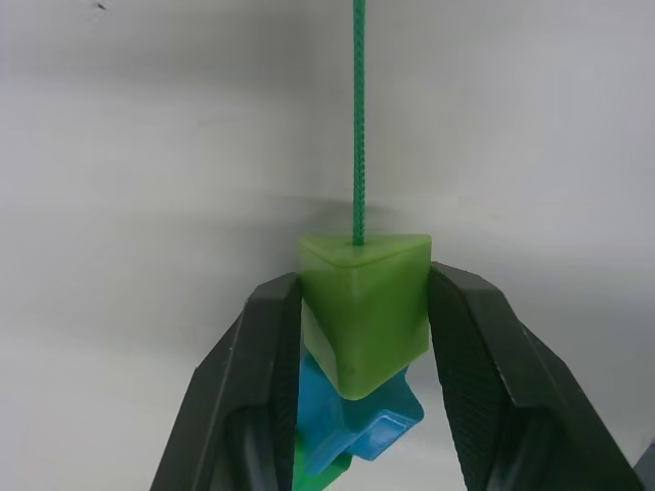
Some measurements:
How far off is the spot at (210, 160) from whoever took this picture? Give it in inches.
4.1
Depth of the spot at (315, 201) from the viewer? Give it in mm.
104
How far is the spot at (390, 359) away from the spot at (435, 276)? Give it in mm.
22
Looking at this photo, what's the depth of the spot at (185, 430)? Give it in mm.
59
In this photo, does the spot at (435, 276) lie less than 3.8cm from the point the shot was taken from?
No
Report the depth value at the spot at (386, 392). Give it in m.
0.102
